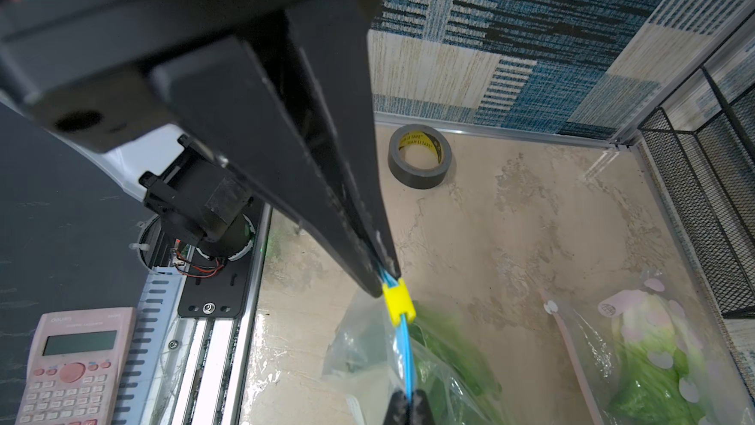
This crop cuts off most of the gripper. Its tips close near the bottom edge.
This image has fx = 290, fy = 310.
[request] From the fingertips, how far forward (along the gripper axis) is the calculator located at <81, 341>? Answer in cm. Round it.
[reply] 17
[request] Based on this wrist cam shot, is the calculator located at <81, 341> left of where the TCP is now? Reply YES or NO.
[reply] YES
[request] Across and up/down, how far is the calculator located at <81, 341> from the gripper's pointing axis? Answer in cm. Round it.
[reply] left 35 and down 13
